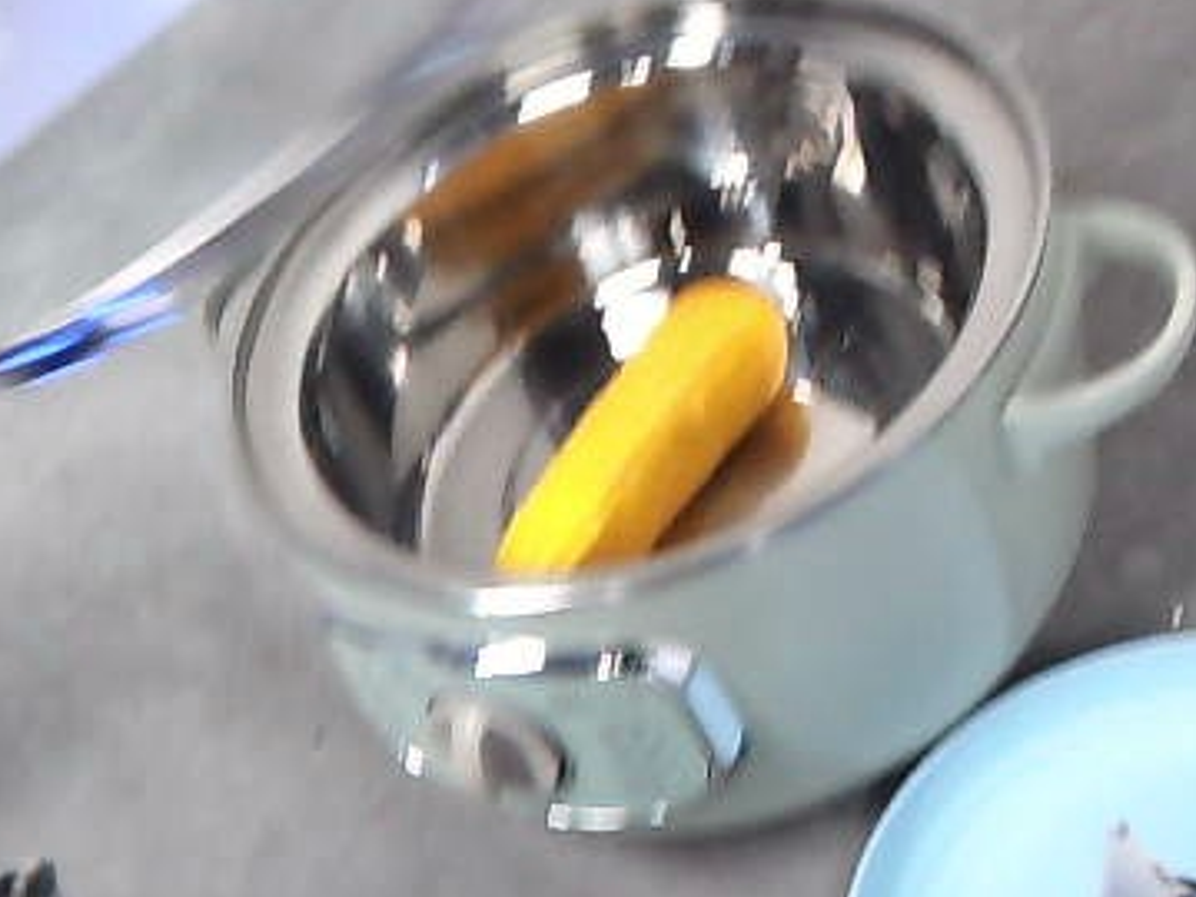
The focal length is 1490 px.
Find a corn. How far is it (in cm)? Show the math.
Pixel: (646, 430)
Edge pixels: (596, 400), (702, 485)
Span in pixels = √((702 - 596)² + (485 - 400)²) = 136 px
Physical span ≈ 4.1 cm
Depth = focal length · physical span / span in pixels = 1490 · 4.1 / 136 = 44.9 cm
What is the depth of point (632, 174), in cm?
50.4
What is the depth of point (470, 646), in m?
0.380
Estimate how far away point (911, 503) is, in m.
0.366
